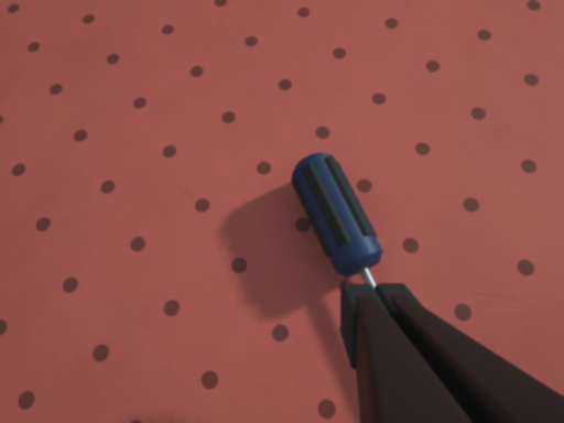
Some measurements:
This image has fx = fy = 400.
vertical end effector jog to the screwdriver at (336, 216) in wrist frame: up 22 mm
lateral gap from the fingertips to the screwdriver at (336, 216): left 7 mm
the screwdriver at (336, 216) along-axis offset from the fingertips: 35 mm
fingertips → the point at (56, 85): 195 mm
